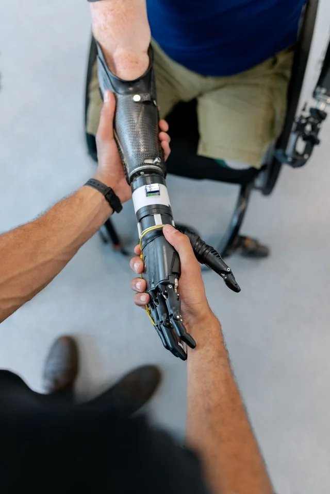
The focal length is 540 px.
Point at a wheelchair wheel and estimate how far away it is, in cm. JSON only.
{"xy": [86, 101], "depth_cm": 101.6}
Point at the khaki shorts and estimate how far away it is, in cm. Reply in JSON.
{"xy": [220, 105], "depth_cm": 98.9}
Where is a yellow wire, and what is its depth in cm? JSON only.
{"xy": [142, 258], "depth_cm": 80.7}
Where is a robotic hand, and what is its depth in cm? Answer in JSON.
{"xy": [154, 202], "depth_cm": 82.7}
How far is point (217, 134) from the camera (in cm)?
96.7
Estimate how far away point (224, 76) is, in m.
1.007
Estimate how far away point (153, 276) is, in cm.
76.4
